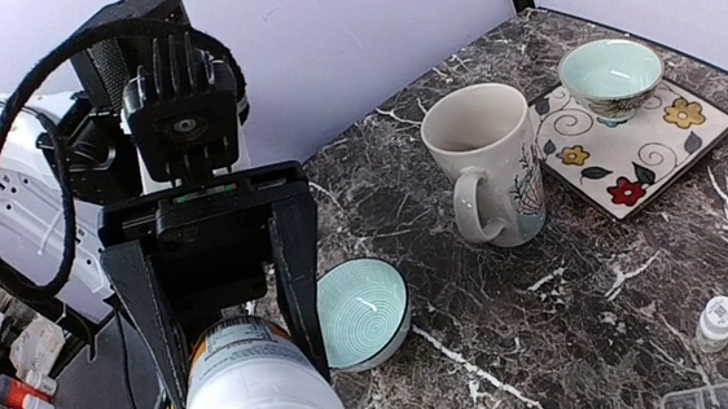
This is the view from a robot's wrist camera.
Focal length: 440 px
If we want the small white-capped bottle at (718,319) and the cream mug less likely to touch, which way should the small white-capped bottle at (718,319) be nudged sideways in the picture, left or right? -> right
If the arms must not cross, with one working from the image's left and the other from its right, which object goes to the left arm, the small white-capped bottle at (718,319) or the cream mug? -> the cream mug
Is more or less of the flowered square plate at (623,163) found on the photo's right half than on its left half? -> more
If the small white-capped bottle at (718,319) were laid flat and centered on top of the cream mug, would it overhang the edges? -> no
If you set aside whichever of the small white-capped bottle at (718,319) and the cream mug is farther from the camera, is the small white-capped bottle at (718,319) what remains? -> yes
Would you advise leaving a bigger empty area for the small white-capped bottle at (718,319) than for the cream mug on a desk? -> no
